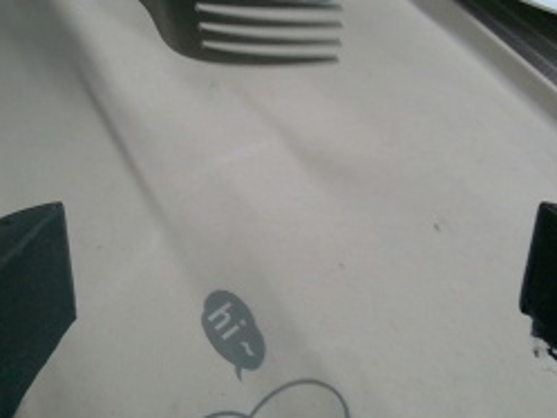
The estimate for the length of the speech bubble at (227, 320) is 0.031 meters.
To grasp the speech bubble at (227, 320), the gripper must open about 0.018 meters.
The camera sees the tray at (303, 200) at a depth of 0.208 meters.
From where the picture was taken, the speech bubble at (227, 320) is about 0.182 meters away.
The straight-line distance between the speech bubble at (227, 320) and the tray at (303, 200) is 0.061 meters.
